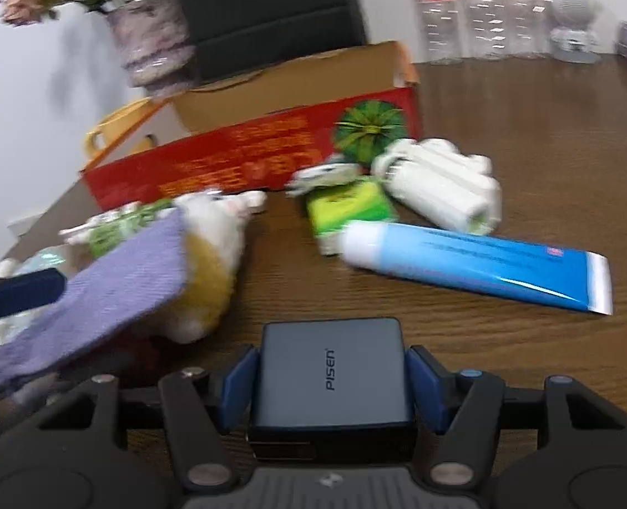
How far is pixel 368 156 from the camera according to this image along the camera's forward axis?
1.065 feet

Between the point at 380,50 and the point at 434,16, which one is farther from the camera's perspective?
the point at 434,16

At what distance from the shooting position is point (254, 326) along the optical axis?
0.777 ft

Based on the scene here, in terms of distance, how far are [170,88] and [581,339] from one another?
2.218 ft

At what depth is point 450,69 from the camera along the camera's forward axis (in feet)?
1.813

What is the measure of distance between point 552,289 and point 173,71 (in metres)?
0.640

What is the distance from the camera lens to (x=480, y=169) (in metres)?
0.249

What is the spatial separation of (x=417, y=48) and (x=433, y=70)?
79 millimetres

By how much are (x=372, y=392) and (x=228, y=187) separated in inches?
11.16

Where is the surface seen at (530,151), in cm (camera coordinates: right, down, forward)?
(18.4, -8.9, 31.0)

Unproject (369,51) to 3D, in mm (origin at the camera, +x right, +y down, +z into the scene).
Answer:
(68, -253, 468)

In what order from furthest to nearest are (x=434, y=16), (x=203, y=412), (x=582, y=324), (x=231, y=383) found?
(x=434, y=16)
(x=582, y=324)
(x=231, y=383)
(x=203, y=412)

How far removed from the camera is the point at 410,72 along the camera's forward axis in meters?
0.314

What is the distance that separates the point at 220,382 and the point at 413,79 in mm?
282

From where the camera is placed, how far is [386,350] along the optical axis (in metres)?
0.125

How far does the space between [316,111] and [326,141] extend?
0.087 feet

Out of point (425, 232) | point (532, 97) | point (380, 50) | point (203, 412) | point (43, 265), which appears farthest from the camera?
point (380, 50)

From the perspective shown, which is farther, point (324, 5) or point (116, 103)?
point (116, 103)

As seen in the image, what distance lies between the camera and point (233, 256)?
0.824 feet

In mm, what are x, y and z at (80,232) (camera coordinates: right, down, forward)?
(-240, -22, 375)

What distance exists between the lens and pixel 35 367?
149mm

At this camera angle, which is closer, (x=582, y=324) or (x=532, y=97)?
(x=582, y=324)

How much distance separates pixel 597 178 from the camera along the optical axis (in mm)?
257
